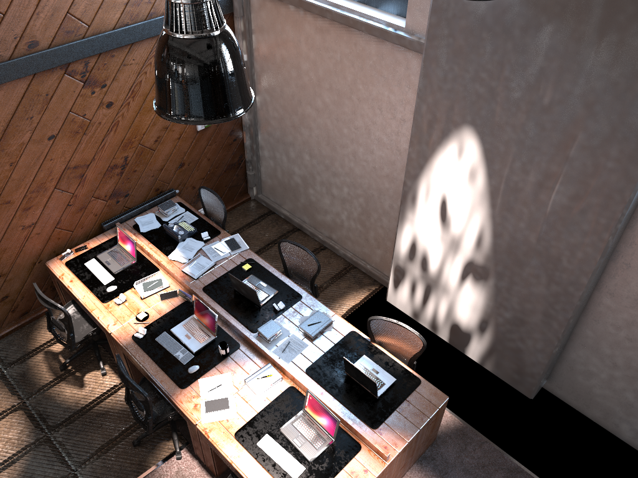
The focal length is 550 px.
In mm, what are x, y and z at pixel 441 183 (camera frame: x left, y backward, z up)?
(-1124, -5071, 506)

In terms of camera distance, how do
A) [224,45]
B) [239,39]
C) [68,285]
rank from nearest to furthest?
[224,45] < [68,285] < [239,39]

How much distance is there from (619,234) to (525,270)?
0.83 m

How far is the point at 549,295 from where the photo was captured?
15.8 feet

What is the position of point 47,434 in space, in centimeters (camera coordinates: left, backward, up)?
(263, -535, -190)

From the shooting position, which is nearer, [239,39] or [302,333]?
[302,333]

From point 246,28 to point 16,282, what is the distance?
3843 mm

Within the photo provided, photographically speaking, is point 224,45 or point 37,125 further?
point 37,125

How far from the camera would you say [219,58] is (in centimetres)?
220

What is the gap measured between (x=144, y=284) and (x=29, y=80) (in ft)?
7.32

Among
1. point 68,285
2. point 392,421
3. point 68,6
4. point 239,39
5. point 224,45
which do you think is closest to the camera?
point 224,45

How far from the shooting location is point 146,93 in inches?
239

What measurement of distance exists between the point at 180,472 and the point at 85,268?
7.85ft

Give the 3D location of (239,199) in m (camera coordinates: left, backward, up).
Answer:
(1.15, -8.01, 0.57)

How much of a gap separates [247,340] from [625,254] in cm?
338

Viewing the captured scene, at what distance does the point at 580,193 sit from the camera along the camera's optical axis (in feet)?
13.6

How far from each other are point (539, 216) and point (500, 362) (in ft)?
6.09

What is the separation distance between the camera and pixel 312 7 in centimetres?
553

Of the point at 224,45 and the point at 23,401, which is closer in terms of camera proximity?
the point at 224,45

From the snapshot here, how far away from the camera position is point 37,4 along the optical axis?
485cm

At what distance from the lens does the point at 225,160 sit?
24.5ft

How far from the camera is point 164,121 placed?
642cm

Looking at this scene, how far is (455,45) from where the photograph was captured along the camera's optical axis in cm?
429
